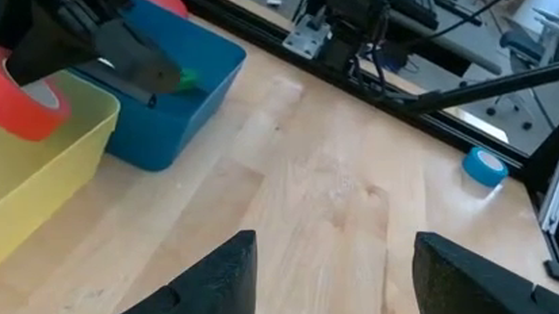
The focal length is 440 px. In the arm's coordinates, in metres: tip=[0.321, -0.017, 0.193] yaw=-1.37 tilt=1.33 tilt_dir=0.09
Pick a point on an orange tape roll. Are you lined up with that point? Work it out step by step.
Orange tape roll: pixel (27, 110)
Spot straight below the gripper: below the picture
Offset right in the picture ≈ -0.140 m
Offset up in the picture ≈ 0.163 m
Picture right, in the arm's axes = (cos(yaw), sin(yaw)) = (cos(-1.37), sin(-1.37)) = (0.199, -0.980)
Picture up, in the arm's axes = (-sin(yaw), cos(yaw)) = (0.980, 0.199)
Move = offset right × picture right + offset up × picture up = -0.140 × (0.199, -0.980) + 0.163 × (0.980, 0.199) = (0.132, 0.170) m
New position = tip + move = (0.321, -0.017) + (0.132, 0.170) = (0.453, 0.153) m
Distance to move = √(0.132² + 0.170²) = 0.215 m
Lined up (within 0.02 m)? 0.215 ≥ 0.02, so no
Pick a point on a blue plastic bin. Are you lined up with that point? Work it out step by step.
Blue plastic bin: pixel (157, 129)
Spot straight below the gripper: below the picture
Offset right in the picture ≈ -0.068 m
Offset up in the picture ≈ 0.226 m
Picture right, in the arm's axes = (cos(yaw), sin(yaw)) = (cos(-1.37), sin(-1.37)) = (0.199, -0.980)
Picture up, in the arm's axes = (-sin(yaw), cos(yaw)) = (0.980, 0.199)
Move = offset right × picture right + offset up × picture up = -0.068 × (0.199, -0.980) + 0.226 × (0.980, 0.199) = (0.208, 0.112) m
New position = tip + move = (0.321, -0.017) + (0.208, 0.112) = (0.529, 0.095) m
Distance to move = √(0.208² + 0.112²) = 0.236 m
Lined up (within 0.02 m)? 0.236 ≥ 0.02, so no
